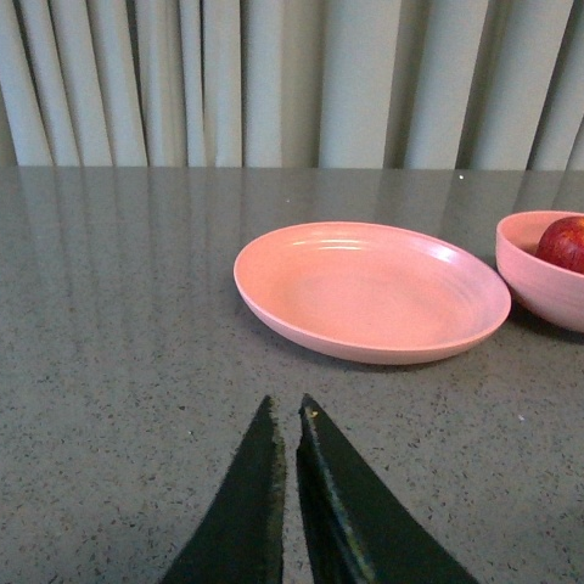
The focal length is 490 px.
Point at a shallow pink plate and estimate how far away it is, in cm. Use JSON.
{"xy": [365, 292], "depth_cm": 37.7}
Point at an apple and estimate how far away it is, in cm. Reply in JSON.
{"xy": [582, 243], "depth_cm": 32.8}
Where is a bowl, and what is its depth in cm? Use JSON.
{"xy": [579, 303], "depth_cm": 29.8}
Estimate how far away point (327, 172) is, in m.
0.699
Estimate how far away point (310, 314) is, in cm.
35.0
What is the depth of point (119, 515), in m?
0.212
